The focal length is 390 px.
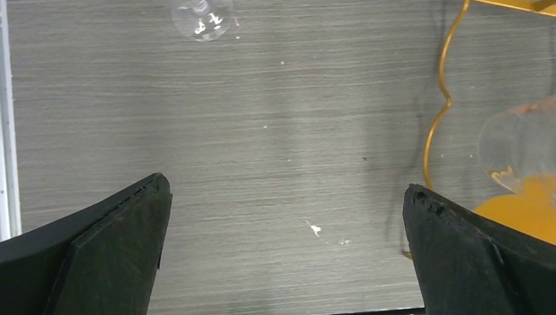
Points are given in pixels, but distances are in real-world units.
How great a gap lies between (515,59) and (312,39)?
236mm

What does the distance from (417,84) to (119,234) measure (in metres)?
0.391

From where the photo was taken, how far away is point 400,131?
430mm

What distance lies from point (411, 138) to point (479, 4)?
0.172 metres

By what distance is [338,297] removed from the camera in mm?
442

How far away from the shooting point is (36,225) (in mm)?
431

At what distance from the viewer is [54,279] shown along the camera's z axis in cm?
7.9

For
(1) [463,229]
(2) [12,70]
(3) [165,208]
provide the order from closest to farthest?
(1) [463,229], (3) [165,208], (2) [12,70]

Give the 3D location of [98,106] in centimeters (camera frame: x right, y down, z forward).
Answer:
(-19.4, -5.5, 42.4)

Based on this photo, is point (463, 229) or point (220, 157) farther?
point (220, 157)

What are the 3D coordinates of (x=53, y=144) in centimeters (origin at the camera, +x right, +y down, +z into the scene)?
(-24.2, -1.4, 42.6)

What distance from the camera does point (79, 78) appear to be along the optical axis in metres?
0.421

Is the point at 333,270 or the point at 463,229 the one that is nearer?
the point at 463,229

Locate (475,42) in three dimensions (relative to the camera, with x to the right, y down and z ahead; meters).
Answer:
(0.227, -0.131, 0.425)

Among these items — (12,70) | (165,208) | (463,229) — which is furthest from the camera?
(12,70)

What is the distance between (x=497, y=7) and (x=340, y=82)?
20.3 cm

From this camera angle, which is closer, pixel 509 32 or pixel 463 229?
pixel 463 229

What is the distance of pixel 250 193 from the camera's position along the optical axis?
0.432 m

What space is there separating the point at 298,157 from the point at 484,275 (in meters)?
0.347

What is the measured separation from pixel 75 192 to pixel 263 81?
23.7cm

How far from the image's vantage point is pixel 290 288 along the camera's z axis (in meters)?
0.440

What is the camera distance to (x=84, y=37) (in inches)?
16.48

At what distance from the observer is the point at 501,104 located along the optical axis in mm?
431
